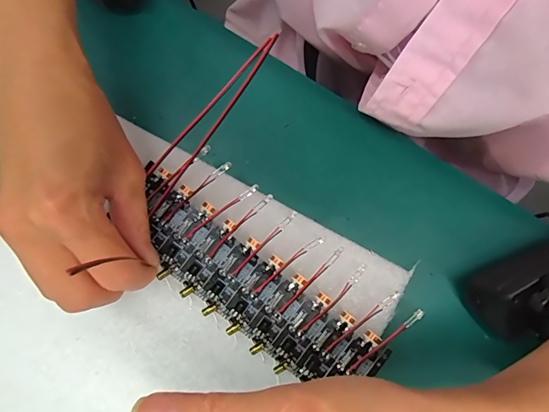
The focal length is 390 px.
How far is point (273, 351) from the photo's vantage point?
0.672 feet

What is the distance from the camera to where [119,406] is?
0.202 metres

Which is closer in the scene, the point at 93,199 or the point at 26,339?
the point at 93,199

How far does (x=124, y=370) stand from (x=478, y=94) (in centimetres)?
22.6

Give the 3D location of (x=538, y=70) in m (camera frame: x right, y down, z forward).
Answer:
(0.112, -0.058, 0.166)

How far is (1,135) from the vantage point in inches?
6.73

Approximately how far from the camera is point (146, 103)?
242mm

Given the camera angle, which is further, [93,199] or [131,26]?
[131,26]

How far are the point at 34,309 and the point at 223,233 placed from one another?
109mm

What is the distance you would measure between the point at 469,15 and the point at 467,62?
0.020 metres

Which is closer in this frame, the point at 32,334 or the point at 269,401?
the point at 269,401

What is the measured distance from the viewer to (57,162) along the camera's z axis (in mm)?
149

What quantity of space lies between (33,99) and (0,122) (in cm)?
2.5

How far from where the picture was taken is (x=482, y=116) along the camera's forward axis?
0.194 m

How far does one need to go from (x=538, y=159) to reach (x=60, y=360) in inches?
11.00

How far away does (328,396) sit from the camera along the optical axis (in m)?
0.120

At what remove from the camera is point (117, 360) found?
0.205 m

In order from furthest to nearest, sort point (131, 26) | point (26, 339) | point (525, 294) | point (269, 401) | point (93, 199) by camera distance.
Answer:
1. point (131, 26)
2. point (26, 339)
3. point (525, 294)
4. point (93, 199)
5. point (269, 401)

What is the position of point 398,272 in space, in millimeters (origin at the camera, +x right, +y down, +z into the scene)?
(69, 37, 216)

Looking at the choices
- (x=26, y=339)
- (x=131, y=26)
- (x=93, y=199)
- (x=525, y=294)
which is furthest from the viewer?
(x=131, y=26)

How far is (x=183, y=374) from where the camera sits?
8.08 inches

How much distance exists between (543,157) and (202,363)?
214mm

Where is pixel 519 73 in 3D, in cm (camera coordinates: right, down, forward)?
(10.7, -5.8, 17.2)
